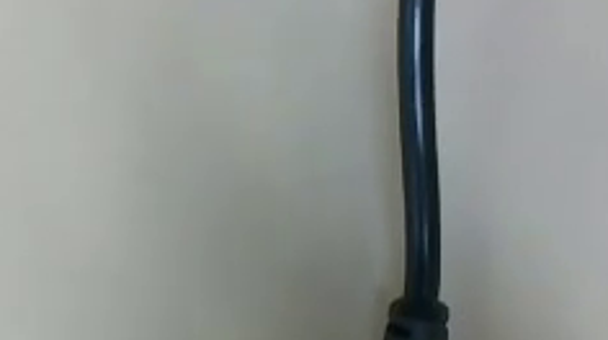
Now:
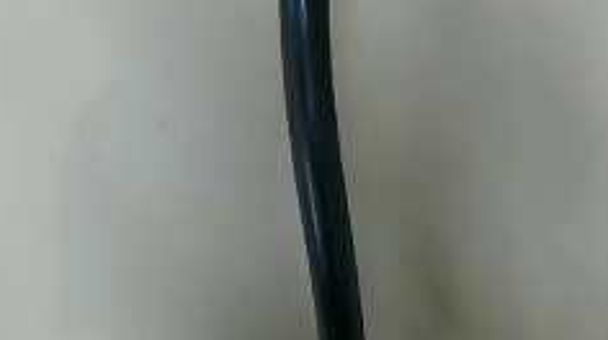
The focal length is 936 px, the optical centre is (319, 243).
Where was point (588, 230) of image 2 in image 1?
[594, 210]
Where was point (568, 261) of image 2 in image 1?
[578, 233]
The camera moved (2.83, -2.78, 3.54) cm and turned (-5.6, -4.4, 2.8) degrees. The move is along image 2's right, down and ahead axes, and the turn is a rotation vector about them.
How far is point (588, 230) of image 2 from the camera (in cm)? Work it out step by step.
Same point in image 1: (594, 210)
Lens distortion: too large to triangulate
Estimated depth ≈ 15.9 cm
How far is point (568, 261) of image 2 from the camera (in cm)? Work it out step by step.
Same point in image 1: (578, 233)
Lens distortion: too large to triangulate
Estimated depth ≈ 16.0 cm
